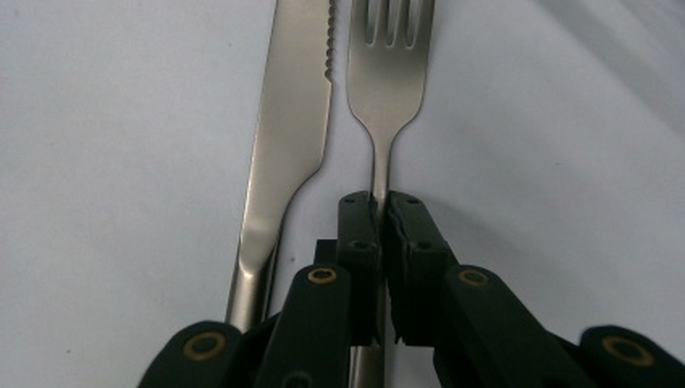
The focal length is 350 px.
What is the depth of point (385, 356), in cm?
9.4
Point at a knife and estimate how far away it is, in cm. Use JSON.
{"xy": [296, 88], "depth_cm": 10.5}
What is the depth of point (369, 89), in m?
0.105
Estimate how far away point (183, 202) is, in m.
0.109
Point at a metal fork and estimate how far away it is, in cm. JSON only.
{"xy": [388, 54], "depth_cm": 10.4}
